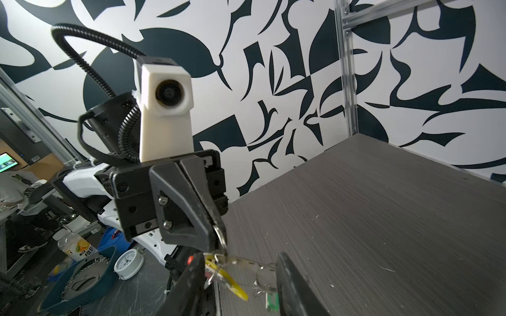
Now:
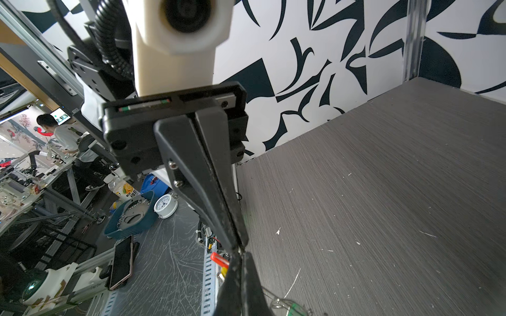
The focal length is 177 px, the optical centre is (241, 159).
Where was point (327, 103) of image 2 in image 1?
[292, 152]
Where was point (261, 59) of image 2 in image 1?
[233, 115]
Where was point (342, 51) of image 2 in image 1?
[300, 111]
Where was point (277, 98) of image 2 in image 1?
[249, 147]
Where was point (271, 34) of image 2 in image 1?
[241, 96]
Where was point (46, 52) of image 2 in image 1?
[16, 100]
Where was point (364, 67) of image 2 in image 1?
[317, 124]
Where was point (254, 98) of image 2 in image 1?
[228, 147]
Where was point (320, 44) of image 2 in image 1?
[281, 106]
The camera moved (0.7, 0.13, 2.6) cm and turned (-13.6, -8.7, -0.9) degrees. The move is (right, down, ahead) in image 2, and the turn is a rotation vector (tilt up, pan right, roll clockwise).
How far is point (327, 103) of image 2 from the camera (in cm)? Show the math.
Same point in image 1: (292, 152)
Lens distortion: small
With the camera's turn undone = (292, 152) rotated by (13.6, 8.7, 0.9) degrees = (326, 108)
Parallax in y = 108 - 103 = 5 px, too small to triangulate
Estimated depth ≈ 70.2 cm
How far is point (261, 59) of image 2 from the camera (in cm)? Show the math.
Same point in image 1: (233, 115)
Lens distortion: small, but non-square pixels can throw off triangulation
Estimated depth ≈ 59.0 cm
